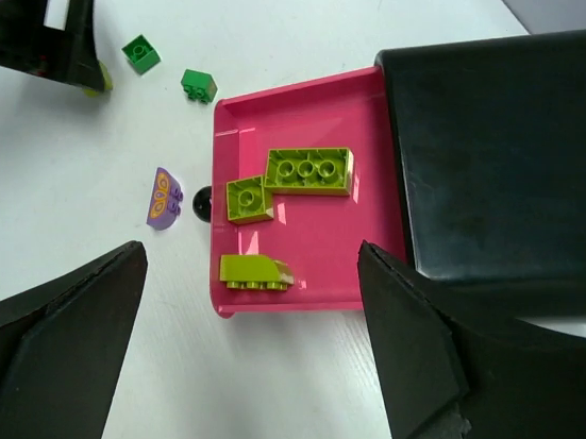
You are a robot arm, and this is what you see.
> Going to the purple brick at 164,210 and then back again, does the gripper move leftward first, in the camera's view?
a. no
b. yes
b
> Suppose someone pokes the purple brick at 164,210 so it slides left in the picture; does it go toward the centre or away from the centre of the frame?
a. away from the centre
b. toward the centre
a
